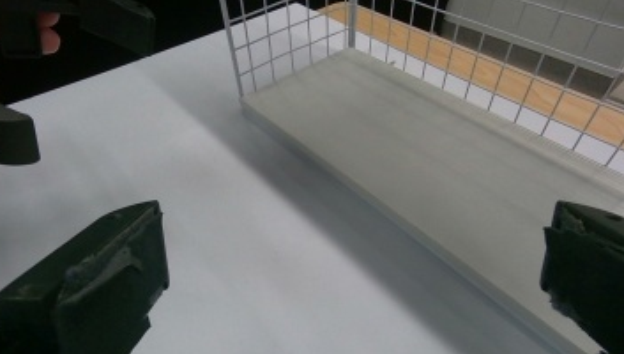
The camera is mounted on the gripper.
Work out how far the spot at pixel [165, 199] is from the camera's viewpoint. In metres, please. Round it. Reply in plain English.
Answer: In this image, the depth of the spot at pixel [165, 199] is roughly 0.31 m.
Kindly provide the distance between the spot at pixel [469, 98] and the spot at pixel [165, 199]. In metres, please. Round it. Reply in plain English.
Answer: The real-world distance between the spot at pixel [469, 98] and the spot at pixel [165, 199] is approximately 0.30 m.
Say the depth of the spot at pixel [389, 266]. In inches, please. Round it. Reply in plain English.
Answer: The spot at pixel [389, 266] sits 10 in from the camera.
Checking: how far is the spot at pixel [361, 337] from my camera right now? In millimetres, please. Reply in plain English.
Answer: The spot at pixel [361, 337] appears at a camera distance of 224 mm.
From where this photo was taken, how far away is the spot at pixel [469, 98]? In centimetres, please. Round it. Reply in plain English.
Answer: The distance from the camera to the spot at pixel [469, 98] is 38 cm.
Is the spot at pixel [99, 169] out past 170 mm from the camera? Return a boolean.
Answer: true
